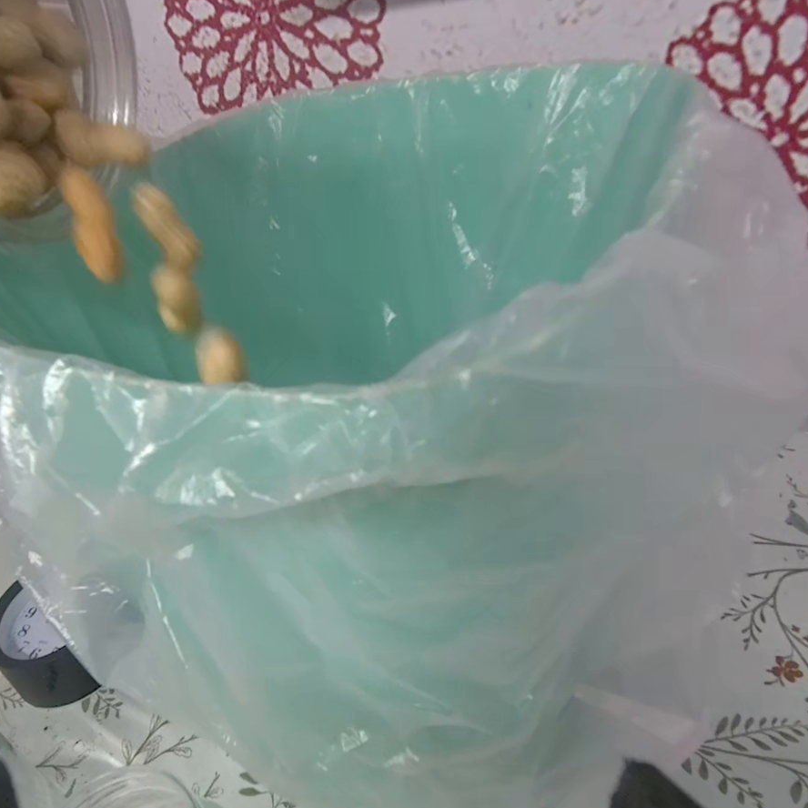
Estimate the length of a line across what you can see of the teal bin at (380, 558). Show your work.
True span ≈ 18.6 cm
Edge pixels: (9, 524), (791, 429)
Span in pixels = √((791 − 9)² + (524 − 429)²) = 788 px
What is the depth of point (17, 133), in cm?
15.6
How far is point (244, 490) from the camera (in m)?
0.115
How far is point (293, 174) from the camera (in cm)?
29.8
